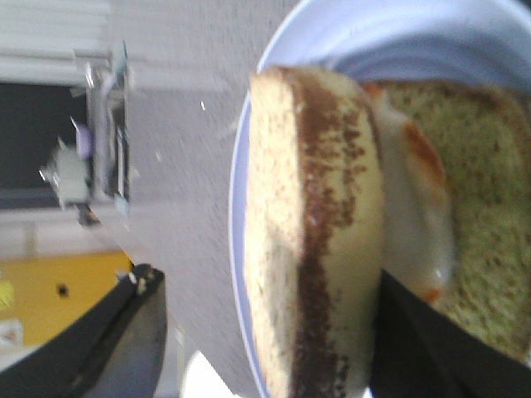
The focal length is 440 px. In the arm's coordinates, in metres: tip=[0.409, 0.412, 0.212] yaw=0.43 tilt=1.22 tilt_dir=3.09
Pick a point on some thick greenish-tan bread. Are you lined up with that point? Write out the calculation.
Thick greenish-tan bread: pixel (476, 127)
Going straight down, the gripper lands at: (271, 293)
Offset right in the image: about 0.020 m
Offset up in the image: about 0.045 m
Image right, in the arm's axes = (cos(yaw), sin(yaw)) = (cos(0.43), sin(0.43)) = (0.909, 0.417)
Image up, in the arm's axes = (-sin(yaw), cos(yaw)) = (-0.417, 0.909)
Move = offset right * image right + offset up * image up = 0.020 * (0.909, 0.417) + 0.045 * (-0.417, 0.909) = (-0.001, 0.049) m
Goal = tip + move = (0.409, 0.412) + (-0.001, 0.049) = (0.408, 0.461) m
Length of the move = sqrt((-0.001)^2 + 0.049^2) = 0.049 m
Lined up (within 0.02 m)? 0.049 >= 0.02, so no
